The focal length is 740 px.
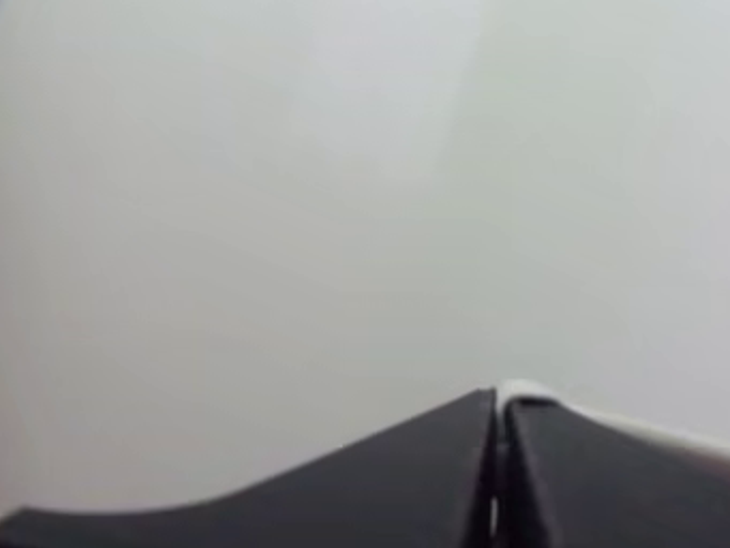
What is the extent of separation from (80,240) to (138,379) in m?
0.129

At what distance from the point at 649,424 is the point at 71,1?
23.71 inches

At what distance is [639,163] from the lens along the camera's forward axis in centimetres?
45.2

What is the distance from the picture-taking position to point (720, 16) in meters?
0.431

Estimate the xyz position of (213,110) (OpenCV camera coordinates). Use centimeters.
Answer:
(-12.1, -12.5, 55.9)

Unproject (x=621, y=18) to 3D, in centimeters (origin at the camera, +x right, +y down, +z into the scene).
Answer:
(17.0, -17.3, 45.5)

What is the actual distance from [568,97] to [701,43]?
9.9 cm

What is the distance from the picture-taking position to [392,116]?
1.670 ft

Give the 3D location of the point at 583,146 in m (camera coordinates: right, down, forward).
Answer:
(0.142, -0.083, 0.464)

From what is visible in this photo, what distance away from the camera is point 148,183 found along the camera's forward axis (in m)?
0.579

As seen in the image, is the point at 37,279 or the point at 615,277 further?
the point at 37,279

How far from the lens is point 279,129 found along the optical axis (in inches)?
21.21

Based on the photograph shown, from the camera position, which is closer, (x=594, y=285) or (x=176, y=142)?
(x=594, y=285)

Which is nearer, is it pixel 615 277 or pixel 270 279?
pixel 615 277

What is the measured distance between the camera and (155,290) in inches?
22.66

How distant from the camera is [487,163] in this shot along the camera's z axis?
1.596 ft

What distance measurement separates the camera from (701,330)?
1.440 ft

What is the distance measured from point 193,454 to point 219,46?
0.320m

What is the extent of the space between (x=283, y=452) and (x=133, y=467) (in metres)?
0.146

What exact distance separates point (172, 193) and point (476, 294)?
9.98 inches

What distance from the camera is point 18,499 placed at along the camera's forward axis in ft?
2.104

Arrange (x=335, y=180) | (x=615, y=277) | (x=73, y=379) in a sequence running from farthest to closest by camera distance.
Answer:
(x=73, y=379), (x=335, y=180), (x=615, y=277)

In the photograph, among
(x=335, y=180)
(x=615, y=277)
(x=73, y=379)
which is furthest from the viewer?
(x=73, y=379)
